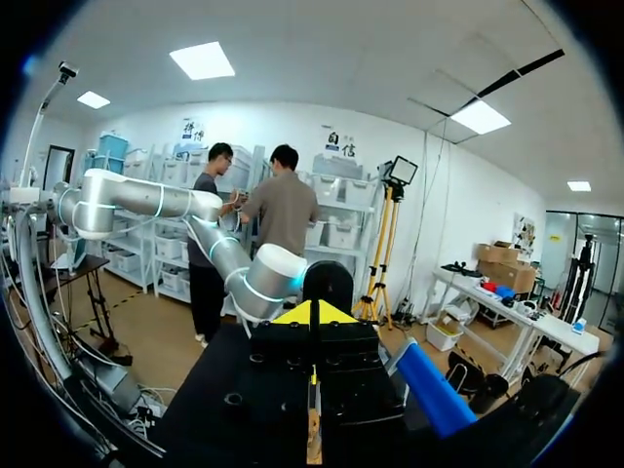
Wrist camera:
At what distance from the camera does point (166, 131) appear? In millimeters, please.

2181 millimeters

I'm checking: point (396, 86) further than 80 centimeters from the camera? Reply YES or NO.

YES

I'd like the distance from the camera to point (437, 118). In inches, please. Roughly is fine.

76 inches

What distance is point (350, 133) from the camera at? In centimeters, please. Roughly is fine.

233 centimeters

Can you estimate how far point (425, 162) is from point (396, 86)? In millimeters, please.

1195 millimeters

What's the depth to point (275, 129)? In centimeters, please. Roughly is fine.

228 centimeters

